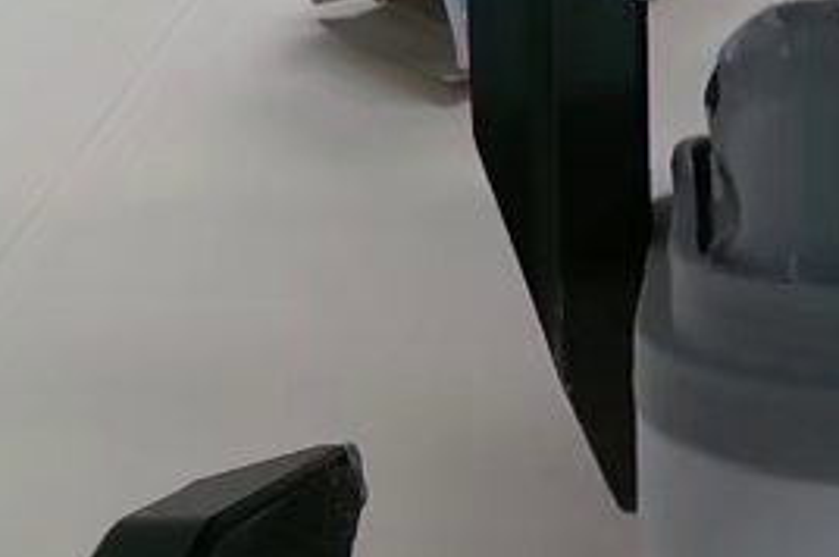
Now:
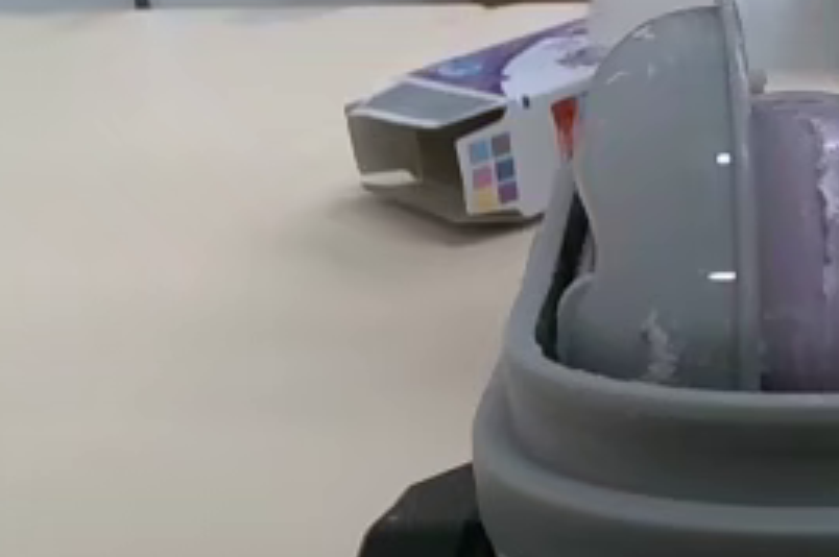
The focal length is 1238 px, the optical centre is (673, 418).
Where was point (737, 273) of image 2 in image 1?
moved
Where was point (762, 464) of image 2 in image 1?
moved
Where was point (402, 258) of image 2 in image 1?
[384, 122]
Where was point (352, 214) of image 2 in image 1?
[314, 63]
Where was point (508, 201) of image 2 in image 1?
hidden
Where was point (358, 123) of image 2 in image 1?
out of view
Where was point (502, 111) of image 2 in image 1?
out of view
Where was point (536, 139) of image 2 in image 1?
out of view
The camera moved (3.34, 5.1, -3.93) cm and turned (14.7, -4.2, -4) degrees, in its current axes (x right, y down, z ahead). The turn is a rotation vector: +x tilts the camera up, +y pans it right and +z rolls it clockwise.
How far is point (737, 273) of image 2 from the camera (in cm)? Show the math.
In image 1: it moved, so can't triangulate
Estimated depth ≈ 6.9 cm
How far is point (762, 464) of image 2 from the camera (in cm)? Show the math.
In image 1: it moved, so can't triangulate
Estimated depth ≈ 6.4 cm
